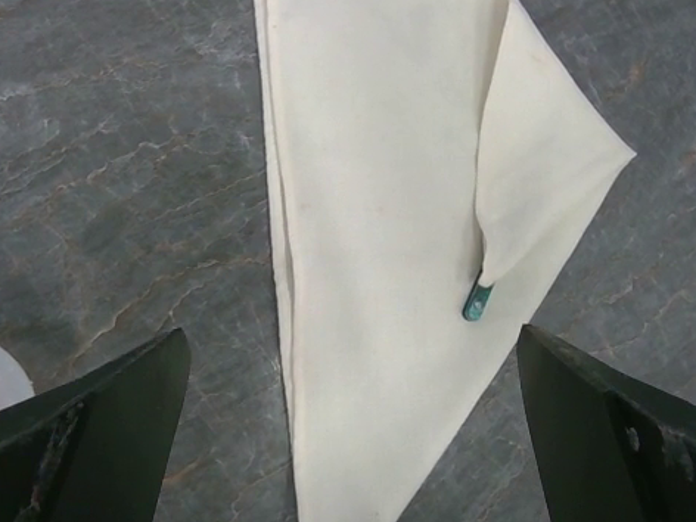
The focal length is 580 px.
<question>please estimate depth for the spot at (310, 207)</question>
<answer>Around 0.395 m</answer>
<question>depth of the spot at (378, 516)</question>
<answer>Around 0.381 m</answer>
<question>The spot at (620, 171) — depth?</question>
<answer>Around 0.522 m</answer>
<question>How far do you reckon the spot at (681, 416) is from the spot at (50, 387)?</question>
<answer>Around 0.324 m</answer>
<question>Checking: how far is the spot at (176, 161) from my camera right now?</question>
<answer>Around 0.368 m</answer>
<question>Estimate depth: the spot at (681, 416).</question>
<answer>Around 0.085 m</answer>
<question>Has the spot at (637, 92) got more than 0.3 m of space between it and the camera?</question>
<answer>Yep</answer>
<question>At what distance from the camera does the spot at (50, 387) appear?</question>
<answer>Around 0.322 m</answer>
